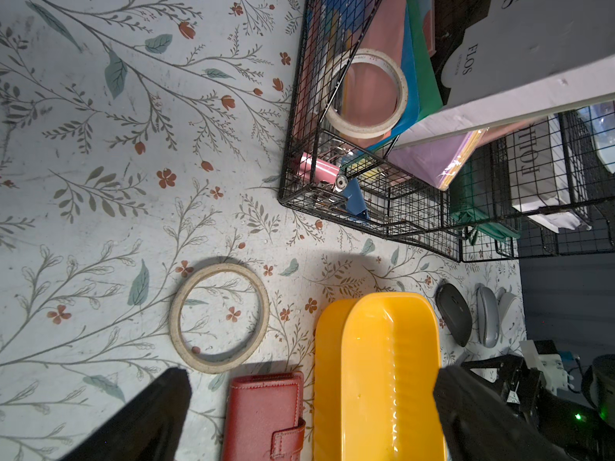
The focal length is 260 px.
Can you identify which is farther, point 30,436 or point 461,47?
point 461,47

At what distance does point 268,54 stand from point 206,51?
7.6cm

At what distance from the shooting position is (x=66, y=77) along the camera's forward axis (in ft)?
0.689

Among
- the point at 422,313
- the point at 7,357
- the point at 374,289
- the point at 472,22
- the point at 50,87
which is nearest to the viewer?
the point at 7,357

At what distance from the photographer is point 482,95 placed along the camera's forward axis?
21.6 cm

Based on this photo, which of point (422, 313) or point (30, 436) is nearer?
point (30, 436)

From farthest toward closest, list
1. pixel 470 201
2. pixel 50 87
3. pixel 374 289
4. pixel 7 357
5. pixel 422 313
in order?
1. pixel 374 289
2. pixel 422 313
3. pixel 470 201
4. pixel 50 87
5. pixel 7 357

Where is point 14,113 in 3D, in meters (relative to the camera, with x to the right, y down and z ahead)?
(-0.213, -0.080, 0.191)

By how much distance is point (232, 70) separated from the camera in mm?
291

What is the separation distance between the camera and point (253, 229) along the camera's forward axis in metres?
0.280

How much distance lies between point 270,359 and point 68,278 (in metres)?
0.184

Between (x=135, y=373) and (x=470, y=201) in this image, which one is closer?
(x=135, y=373)

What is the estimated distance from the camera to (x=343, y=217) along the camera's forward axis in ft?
1.152

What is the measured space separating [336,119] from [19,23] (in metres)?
0.259

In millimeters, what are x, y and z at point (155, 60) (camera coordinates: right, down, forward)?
(-144, -151, 248)

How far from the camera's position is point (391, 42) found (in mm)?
302

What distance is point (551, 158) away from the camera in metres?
0.277

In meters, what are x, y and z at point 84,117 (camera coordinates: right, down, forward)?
(-0.181, -0.086, 0.213)

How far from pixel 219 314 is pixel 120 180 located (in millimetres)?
139

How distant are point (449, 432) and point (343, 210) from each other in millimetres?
262

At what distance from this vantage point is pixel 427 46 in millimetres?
269

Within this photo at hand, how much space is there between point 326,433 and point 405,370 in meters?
0.152

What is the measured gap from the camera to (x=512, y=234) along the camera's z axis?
379 mm
